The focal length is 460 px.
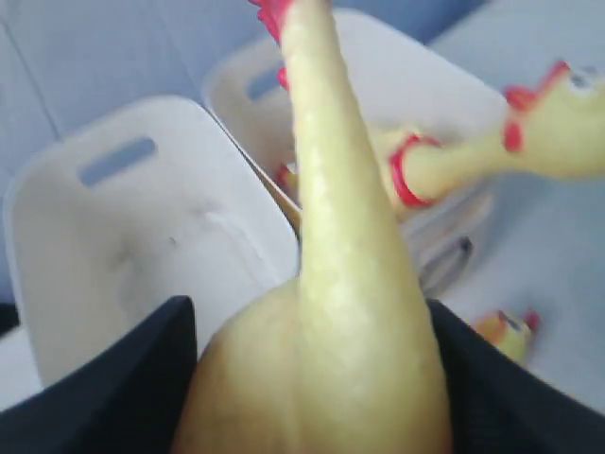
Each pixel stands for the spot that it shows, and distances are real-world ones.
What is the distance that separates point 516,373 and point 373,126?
1.350 ft

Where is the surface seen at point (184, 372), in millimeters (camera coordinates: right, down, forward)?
(-26, 38, 106)

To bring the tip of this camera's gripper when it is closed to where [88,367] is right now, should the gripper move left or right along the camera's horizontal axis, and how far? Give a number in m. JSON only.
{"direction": "left", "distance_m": 0.039}

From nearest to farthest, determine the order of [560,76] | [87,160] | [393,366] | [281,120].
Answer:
[393,366] → [560,76] → [87,160] → [281,120]

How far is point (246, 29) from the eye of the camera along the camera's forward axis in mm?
603

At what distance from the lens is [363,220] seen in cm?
8.0

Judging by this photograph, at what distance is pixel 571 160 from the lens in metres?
0.238

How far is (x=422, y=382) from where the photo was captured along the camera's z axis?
0.074 metres

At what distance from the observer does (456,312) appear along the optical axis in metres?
0.425

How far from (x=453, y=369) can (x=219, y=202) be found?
1.385 ft

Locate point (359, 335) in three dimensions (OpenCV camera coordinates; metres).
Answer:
(0.009, 0.020, 0.073)

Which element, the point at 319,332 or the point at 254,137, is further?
the point at 254,137

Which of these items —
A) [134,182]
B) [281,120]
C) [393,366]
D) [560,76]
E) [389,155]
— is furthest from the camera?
[281,120]

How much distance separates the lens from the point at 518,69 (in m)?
0.648

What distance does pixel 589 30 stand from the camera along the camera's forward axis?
2.212 ft

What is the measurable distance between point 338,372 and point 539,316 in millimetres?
400

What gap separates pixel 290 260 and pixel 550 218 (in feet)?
1.014

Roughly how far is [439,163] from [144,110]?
0.291m

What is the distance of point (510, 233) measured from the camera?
0.473m

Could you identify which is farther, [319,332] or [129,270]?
[129,270]

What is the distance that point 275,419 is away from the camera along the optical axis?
0.079m

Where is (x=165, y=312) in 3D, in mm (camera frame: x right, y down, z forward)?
(-30, 24, 104)

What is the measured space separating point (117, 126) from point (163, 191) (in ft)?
0.257

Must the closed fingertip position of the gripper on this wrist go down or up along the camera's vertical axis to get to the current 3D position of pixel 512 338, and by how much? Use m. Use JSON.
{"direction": "down", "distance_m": 0.071}

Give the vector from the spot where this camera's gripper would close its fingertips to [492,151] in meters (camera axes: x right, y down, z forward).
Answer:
(0.115, -0.064, 0.166)

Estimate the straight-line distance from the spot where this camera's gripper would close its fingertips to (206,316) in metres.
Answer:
0.361

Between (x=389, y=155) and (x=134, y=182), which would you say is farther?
(x=134, y=182)
